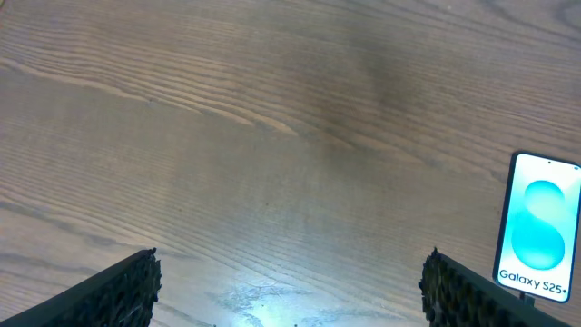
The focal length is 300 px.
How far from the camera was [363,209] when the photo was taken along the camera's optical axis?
1.178 ft

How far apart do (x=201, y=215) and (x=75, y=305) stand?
1.062ft

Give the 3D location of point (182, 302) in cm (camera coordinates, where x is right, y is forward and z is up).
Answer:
(-13.3, 35.6, -16.8)

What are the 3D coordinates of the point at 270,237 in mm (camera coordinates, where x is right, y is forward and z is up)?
(-27, 362, -90)

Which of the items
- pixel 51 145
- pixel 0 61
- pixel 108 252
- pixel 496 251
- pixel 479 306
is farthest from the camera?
pixel 0 61

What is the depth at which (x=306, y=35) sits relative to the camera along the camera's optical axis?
41.2cm

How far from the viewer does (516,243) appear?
1.090 feet

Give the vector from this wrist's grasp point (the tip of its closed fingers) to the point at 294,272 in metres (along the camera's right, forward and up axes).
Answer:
(0.003, 0.256, -0.096)

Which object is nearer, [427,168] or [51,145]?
[427,168]

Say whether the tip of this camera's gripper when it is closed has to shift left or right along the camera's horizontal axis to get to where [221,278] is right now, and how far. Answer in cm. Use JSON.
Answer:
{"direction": "left", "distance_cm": 8.6}

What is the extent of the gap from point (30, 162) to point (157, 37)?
0.250m

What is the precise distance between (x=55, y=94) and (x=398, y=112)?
1.599 ft

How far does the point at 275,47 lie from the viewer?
16.22 inches

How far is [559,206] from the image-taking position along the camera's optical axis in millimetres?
333

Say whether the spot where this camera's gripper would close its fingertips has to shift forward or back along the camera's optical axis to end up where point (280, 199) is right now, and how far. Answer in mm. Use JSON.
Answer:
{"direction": "forward", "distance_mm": 275}

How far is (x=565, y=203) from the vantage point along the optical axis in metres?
0.334

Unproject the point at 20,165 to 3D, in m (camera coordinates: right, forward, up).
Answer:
(-0.381, 0.409, -0.003)

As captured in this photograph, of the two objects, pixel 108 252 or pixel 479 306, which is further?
pixel 108 252

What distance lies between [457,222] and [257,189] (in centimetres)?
24.5

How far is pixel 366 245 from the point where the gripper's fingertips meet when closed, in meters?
0.278

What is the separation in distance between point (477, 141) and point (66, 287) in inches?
21.63

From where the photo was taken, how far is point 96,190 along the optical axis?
39.2 centimetres

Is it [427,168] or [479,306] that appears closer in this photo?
[479,306]

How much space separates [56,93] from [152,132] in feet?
0.549

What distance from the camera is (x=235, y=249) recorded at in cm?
36.2

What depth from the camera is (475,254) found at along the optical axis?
338 mm

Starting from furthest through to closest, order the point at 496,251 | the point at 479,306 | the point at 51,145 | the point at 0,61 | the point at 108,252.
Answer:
the point at 0,61, the point at 51,145, the point at 108,252, the point at 496,251, the point at 479,306
